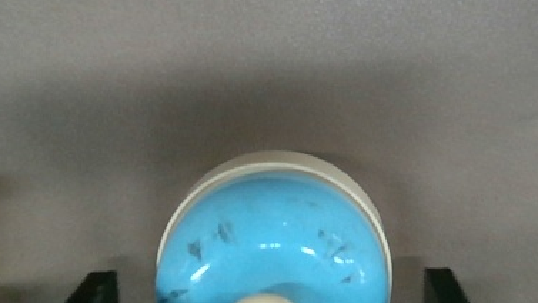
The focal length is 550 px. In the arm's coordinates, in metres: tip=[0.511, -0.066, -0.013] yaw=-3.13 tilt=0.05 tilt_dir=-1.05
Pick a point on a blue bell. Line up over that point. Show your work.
Blue bell: pixel (271, 300)
Spot straight below the gripper: (270, 283)
Offset right in the picture ≈ 0.004 m
Offset up in the picture ≈ 0.017 m (measured in the arm's xy plane; from this camera angle, the point appears below the landing spot)
Picture right, in the arm's axes = (cos(yaw), sin(yaw)) = (cos(-3.13), sin(-3.13)) = (-1.000, -0.012)
Picture up, in the arm's axes = (-sin(yaw), cos(yaw)) = (0.012, -1.000)
Move = offset right · picture right + offset up · picture up = 0.004 · (-1.000, -0.012) + 0.017 · (0.012, -1.000) = (-0.004, -0.017) m
Goal = tip + move = (0.511, -0.066) + (-0.004, -0.017) = (0.507, -0.083) m
Length of the move = √((-0.004)² + (-0.017)²) = 0.017 m
Already lined up (within 0.02 m)? 0.017 < 0.02, so yes
